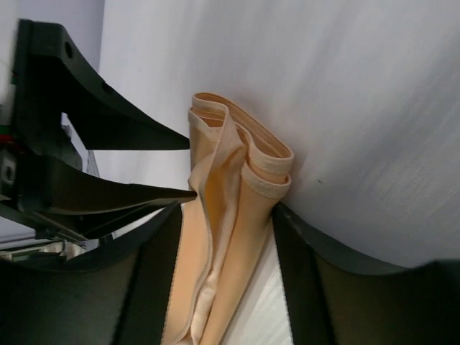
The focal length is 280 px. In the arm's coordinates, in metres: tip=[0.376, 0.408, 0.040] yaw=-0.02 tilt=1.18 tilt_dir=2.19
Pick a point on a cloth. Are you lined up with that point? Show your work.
Cloth: at (241, 163)
Spot straight below the gripper: (232, 205)
Offset right in the picture ≈ 0.008 m
Offset up in the picture ≈ 0.022 m
Picture right, in the arm's axes = (cos(yaw), sin(yaw)) = (cos(-0.02), sin(-0.02)) = (1.000, -0.020)
Picture up, in the arm's axes = (-sin(yaw), cos(yaw)) = (0.020, 1.000)
Move = offset right * picture right + offset up * picture up = 0.008 * (1.000, -0.020) + 0.022 * (0.020, 1.000) = (0.008, 0.022) m
New position = tip + move = (0.376, 0.408) + (0.008, 0.022) = (0.384, 0.430) m
Distance to move = sqrt(0.008^2 + 0.022^2) = 0.023 m
Lined up (within 0.02 m)? 0.023 >= 0.02, so no
